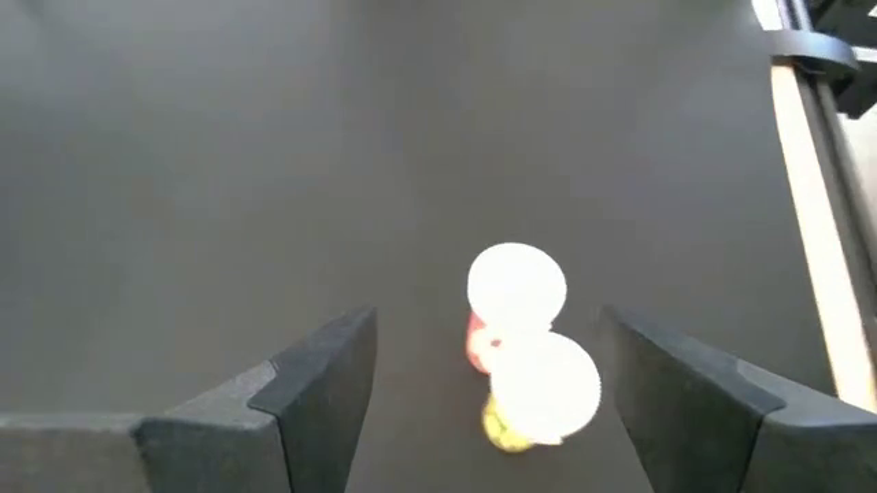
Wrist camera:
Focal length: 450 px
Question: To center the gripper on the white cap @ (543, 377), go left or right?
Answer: right

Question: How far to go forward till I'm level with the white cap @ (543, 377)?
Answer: 0.005 m

